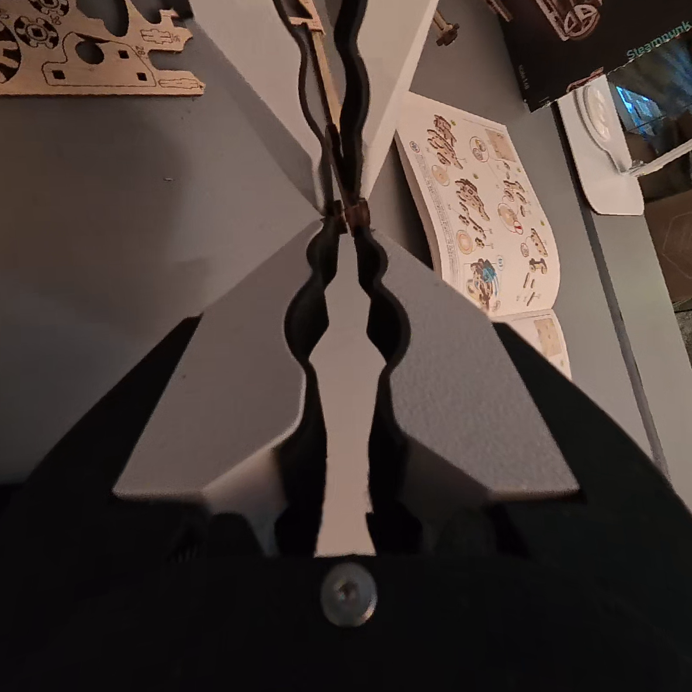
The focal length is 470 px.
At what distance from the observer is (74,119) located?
0.518ft

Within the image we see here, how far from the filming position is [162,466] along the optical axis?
0.07 m

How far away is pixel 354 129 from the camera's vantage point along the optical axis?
12.0 centimetres

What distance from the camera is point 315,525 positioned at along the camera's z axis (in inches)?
7.96

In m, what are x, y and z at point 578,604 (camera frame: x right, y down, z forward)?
(0.025, 0.026, 0.054)

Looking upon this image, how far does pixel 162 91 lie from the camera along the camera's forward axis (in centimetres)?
17.6

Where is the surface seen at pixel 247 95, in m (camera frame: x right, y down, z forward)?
(-0.025, -0.064, 0.110)

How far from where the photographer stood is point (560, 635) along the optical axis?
5.3 cm

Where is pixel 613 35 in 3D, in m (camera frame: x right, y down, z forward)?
(0.202, -0.235, 0.316)

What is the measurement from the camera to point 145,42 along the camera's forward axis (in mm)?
173

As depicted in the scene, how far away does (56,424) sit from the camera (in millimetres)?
151

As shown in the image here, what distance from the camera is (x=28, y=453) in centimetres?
14.6
